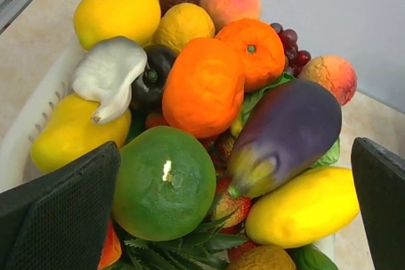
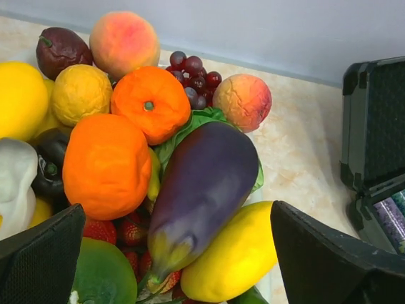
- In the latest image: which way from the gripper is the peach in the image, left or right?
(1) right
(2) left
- 2
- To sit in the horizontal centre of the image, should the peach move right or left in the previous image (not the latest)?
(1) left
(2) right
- 1
